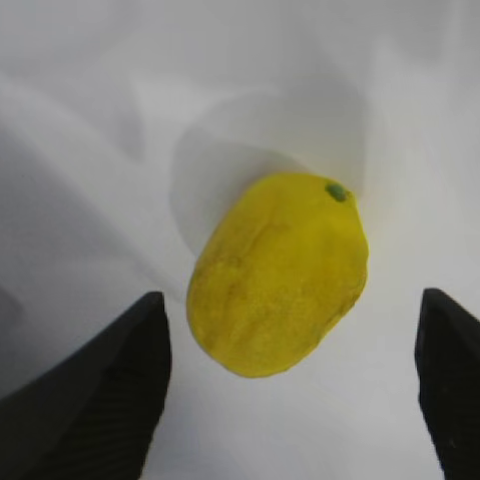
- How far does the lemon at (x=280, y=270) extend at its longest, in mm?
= 60
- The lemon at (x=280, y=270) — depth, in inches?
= 5
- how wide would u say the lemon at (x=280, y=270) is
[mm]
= 43
